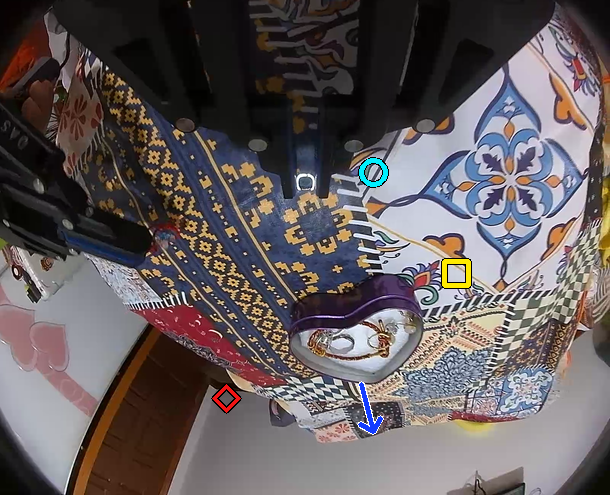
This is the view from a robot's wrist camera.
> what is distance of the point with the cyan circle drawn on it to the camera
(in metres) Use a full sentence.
From the lens, the point with the cyan circle drawn on it is about 0.119 metres away.
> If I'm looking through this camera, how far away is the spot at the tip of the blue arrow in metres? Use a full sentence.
Relative to the camera, the spot at the tip of the blue arrow sits at a depth of 0.496 metres.
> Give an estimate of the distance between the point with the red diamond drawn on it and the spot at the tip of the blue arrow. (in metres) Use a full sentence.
The point with the red diamond drawn on it and the spot at the tip of the blue arrow are 1.666 metres apart.
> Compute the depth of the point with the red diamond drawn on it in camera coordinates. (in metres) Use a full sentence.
The z-distance from the camera to the point with the red diamond drawn on it is 1.669 metres.
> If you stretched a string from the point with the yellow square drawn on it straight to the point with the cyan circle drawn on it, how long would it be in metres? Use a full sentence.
The real-world distance between the point with the yellow square drawn on it and the point with the cyan circle drawn on it is approximately 0.100 metres.
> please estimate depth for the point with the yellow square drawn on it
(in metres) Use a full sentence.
The point with the yellow square drawn on it has a depth from the camera of 0.148 metres.
